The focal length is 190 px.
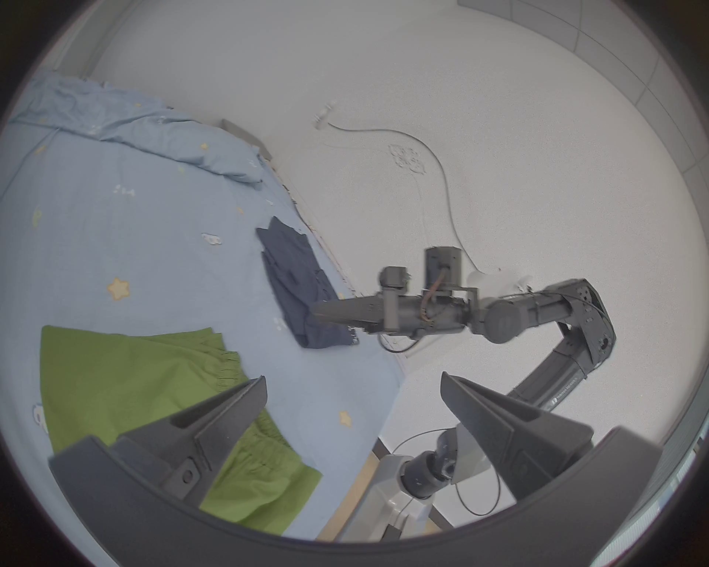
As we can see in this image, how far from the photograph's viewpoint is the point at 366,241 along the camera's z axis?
0.81 meters

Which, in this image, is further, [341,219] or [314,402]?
[341,219]

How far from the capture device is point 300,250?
0.66m

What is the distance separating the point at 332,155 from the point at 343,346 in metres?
0.94

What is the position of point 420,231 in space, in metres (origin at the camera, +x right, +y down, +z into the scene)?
(0.262, -0.208, 0.721)

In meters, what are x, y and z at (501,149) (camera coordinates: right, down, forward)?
(0.605, -0.554, 0.562)

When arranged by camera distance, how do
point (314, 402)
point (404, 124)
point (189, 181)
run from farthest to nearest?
point (404, 124), point (189, 181), point (314, 402)

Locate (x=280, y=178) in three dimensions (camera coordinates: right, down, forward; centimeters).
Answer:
(-45.7, -65.5, 104.7)

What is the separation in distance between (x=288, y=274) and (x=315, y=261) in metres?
0.21

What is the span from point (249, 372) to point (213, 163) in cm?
66.8

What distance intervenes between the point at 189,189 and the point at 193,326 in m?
0.40

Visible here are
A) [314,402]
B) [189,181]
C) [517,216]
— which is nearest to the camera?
[314,402]

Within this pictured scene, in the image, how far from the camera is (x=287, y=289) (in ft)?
1.52

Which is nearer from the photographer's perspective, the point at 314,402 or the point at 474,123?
the point at 314,402

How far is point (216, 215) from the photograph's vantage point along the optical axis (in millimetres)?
420

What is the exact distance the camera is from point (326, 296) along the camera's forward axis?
1.884ft

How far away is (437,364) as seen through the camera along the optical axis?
68.4 centimetres

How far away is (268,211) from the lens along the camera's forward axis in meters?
0.66

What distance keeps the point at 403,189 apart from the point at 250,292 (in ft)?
2.31

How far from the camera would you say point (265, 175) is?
33.77 inches

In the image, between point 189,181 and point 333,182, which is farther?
point 333,182

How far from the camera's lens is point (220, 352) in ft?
0.76

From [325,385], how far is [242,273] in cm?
30.0
